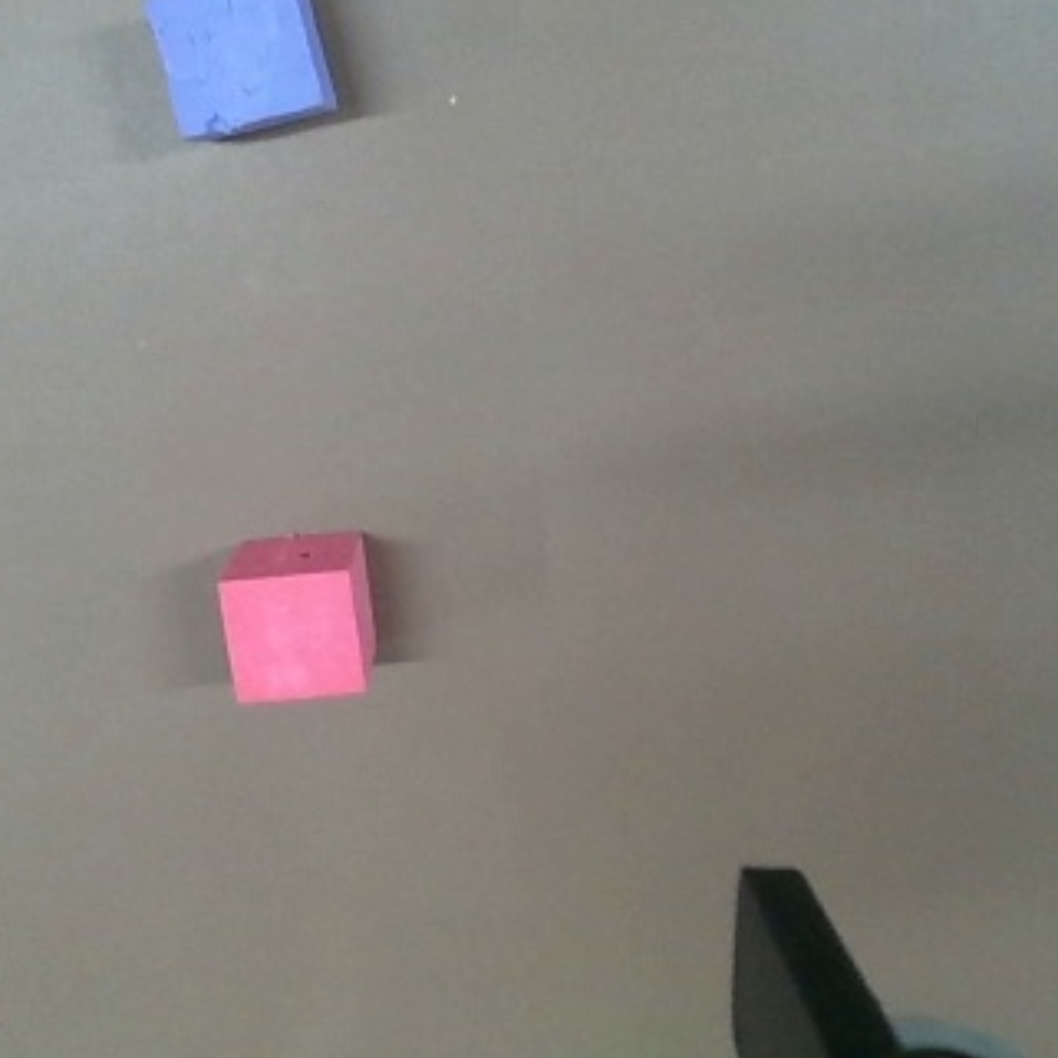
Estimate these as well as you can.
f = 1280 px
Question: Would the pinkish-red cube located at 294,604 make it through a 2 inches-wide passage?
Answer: no

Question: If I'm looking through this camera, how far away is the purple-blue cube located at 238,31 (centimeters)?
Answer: Estimated at 51.5 centimeters.

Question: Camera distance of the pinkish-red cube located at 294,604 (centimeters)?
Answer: Approximately 57.1 centimeters.

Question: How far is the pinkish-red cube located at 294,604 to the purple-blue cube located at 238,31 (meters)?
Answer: Estimated: 0.245 meters.

